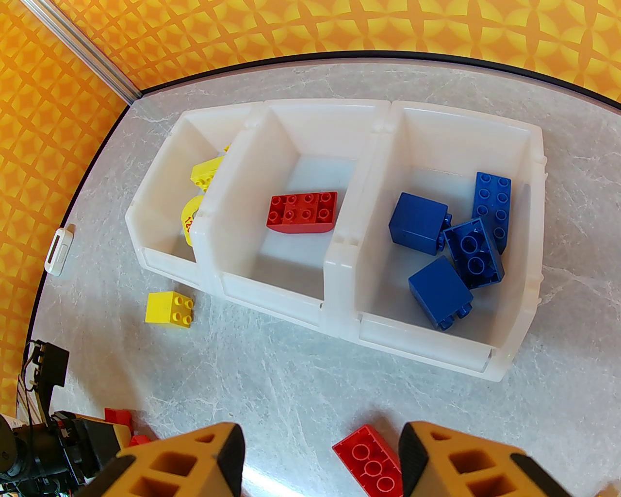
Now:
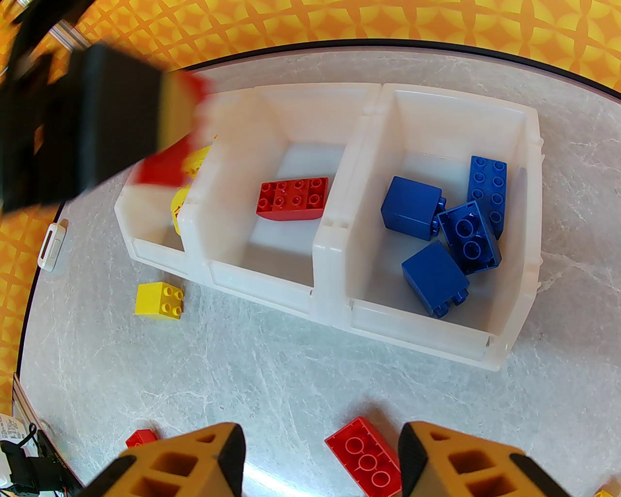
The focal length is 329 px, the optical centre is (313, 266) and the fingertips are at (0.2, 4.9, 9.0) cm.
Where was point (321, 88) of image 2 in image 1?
[331, 104]
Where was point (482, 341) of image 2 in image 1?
[484, 353]
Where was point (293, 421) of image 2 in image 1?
[301, 428]
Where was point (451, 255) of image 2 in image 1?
[456, 270]
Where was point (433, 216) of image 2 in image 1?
[439, 232]
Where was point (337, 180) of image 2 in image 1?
[348, 198]
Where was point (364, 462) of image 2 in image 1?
[369, 467]
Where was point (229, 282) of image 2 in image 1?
[240, 293]
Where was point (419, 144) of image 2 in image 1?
[427, 160]
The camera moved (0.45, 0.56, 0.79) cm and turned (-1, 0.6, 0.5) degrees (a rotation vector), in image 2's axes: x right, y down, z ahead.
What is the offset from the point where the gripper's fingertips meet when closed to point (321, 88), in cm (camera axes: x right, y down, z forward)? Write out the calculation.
Same point in image 1: (331, 104)
Lens distortion: small
With the camera's turn undone = (331, 104) rotated by (1, -0.6, -0.5) degrees = (326, 97)
Disparity in y = 97 − 88 = 9 px, too small to triangulate
Estimated depth ≈ 23.4 cm
Right of the camera ≈ 0.7 cm
Down from the camera ≈ -14.3 cm
Offset = (right, down, depth) − fingertips = (0.7, -14.3, 23.4) − (0.2, 4.9, 9.0) = (0.5, -19.2, 14.4) cm
If I closed now, would that point be between the fingertips? no
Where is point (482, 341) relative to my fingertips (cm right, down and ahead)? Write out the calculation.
Same point in image 1: (484, 353)
Lens distortion: small
With the camera's turn undone = (484, 353) rotated by (1, -0.6, -0.5) degrees = (480, 345)
Disparity in y = 345 − 341 = 4 px, too small to triangulate
Estimated depth ≈ 17.3 cm
Right of the camera ≈ 10.2 cm
Down from the camera ≈ 4.5 cm
Offset = (right, down, depth) − fingertips = (10.2, 4.5, 17.3) − (0.2, 4.9, 9.0) = (10.0, -0.4, 8.3) cm
If I closed now, would that point be between the fingertips? no
